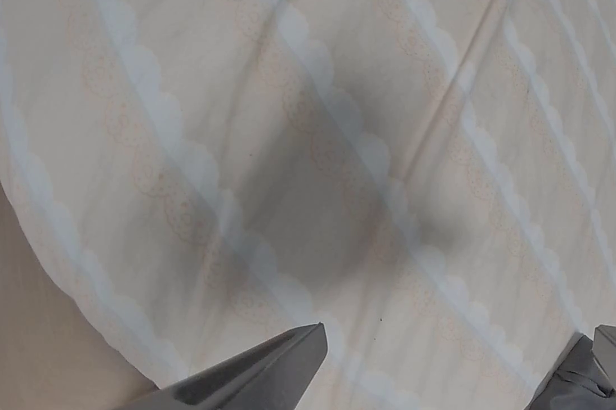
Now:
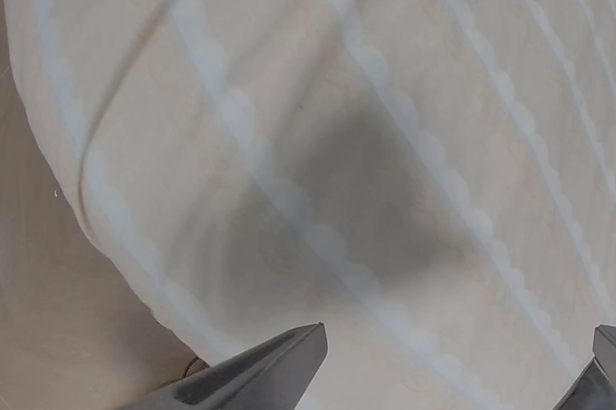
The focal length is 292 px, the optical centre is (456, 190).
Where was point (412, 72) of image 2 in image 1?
[465, 260]
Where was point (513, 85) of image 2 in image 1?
[544, 235]
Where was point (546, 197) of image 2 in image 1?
[563, 315]
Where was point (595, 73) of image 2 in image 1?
[611, 186]
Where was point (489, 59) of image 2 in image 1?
[526, 220]
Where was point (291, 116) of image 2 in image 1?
[374, 327]
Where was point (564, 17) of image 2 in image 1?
[590, 142]
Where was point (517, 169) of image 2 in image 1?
[542, 304]
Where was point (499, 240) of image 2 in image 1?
[525, 360]
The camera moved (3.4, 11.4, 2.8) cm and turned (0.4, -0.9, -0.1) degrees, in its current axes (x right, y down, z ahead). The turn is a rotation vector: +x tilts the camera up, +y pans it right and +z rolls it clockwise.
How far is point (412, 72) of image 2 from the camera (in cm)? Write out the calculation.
Same point in image 1: (465, 260)
Lens distortion: small
With the camera's turn undone = (465, 260) rotated by (-0.4, 0.9, 0.1) degrees = (469, 262)
Parallax in y = 262 - 72 = 190 px
Pixels from centre = 262 - 190 = 72 px
Depth = (focal length * move down - pixels from centre * move ahead) / parallax = (292 * 11.4 - 72 * 2.8) / 190 = (3328.8 - 201.6) / 190 = 3127.2 / 190 = 16.5 cm
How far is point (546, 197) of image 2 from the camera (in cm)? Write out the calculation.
Same point in image 1: (563, 315)
Lens distortion: too large to triangulate
Estimated depth ≈ 22.2 cm
